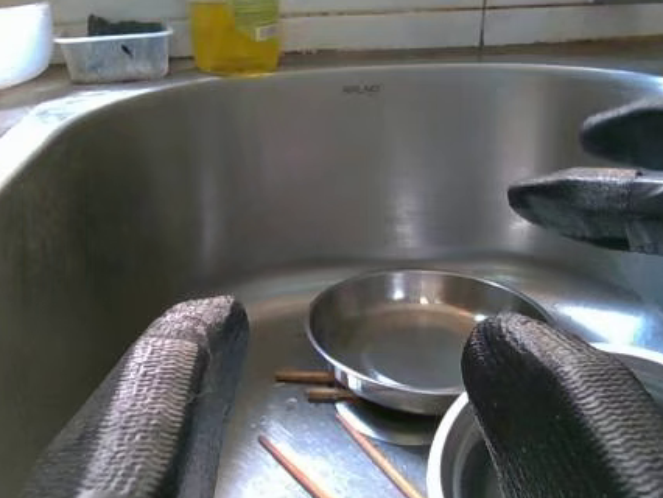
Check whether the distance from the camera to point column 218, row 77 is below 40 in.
yep
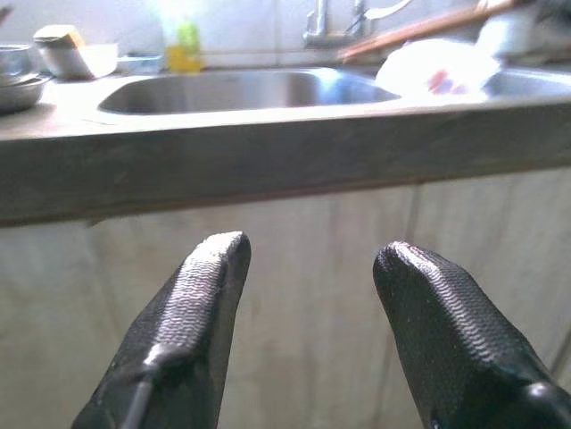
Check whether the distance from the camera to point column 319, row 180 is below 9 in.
nope
